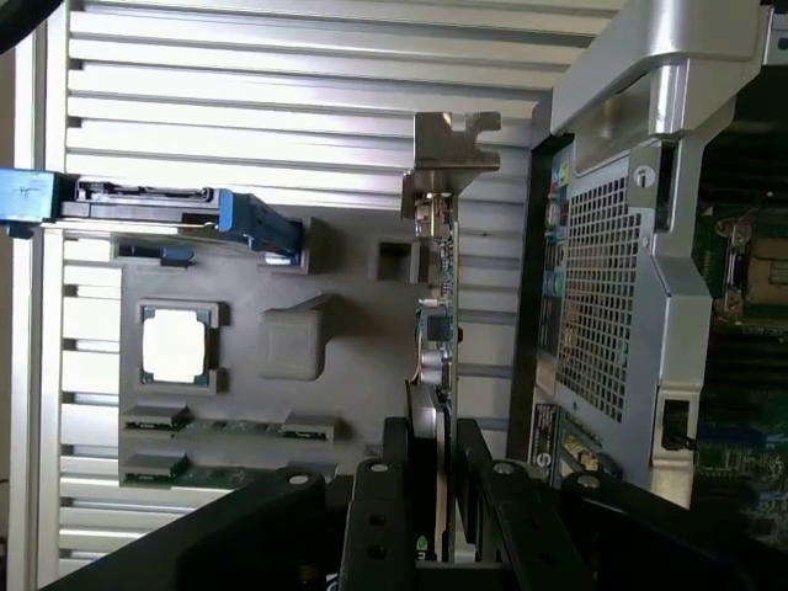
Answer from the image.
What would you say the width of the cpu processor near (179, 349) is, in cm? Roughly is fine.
about 5 centimetres
